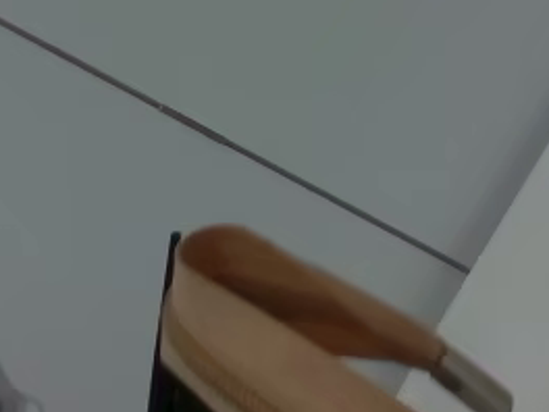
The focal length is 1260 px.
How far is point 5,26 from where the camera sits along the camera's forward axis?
2.368ft

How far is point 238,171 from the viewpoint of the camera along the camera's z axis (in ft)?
2.531

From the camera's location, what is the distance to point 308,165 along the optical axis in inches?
30.59

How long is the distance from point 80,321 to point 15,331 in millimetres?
40

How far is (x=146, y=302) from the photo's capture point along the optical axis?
0.784 m

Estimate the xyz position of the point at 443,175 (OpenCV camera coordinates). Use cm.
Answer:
(10.5, -1.9, 79.1)

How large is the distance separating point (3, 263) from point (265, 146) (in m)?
0.174

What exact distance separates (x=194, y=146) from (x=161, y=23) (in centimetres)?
7.9

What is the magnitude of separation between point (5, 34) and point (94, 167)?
0.317 feet

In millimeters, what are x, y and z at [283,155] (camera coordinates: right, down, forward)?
(6, -31, 772)

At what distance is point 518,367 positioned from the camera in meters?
0.676

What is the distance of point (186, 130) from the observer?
29.87 inches

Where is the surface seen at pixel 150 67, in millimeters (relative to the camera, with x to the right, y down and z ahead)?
(-73, -82, 742)

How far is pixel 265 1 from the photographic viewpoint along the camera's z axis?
29.11 inches

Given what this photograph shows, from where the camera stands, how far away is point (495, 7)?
0.759 meters

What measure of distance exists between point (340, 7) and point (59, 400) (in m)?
0.297

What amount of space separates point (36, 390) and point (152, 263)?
4.18 inches

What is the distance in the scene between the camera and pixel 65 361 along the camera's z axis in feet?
2.572
